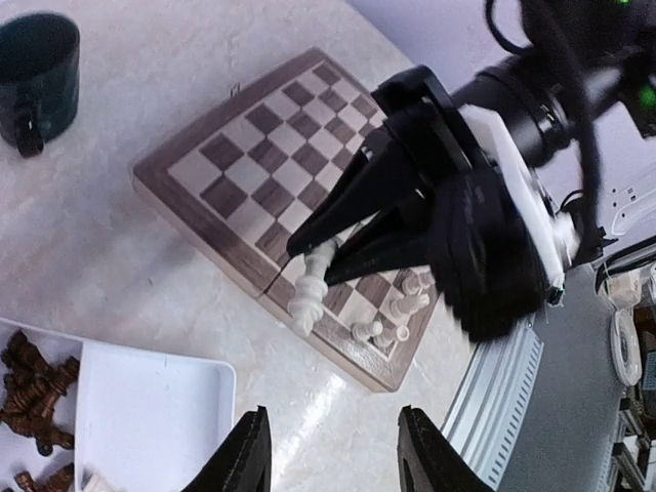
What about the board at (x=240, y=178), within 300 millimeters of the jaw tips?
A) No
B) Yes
B
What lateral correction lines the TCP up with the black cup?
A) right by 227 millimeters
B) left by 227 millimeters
B
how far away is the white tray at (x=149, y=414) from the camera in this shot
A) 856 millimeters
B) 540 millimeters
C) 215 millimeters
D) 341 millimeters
C
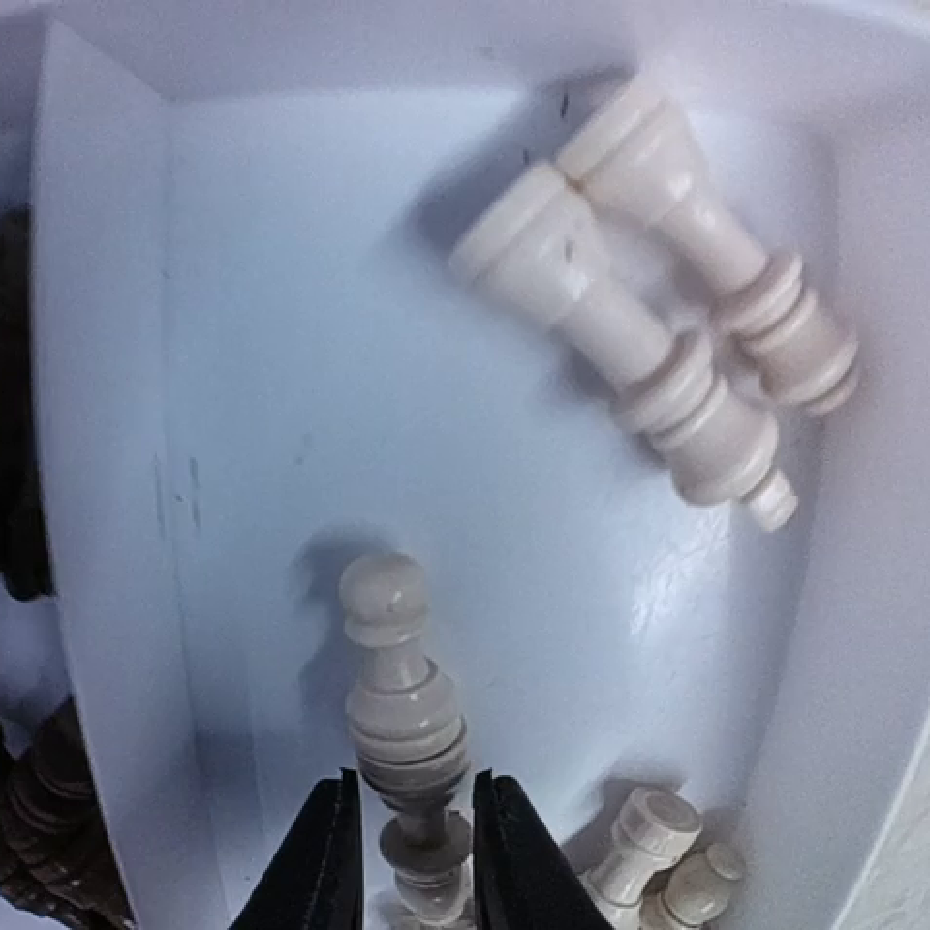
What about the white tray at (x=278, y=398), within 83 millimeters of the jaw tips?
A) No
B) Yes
B
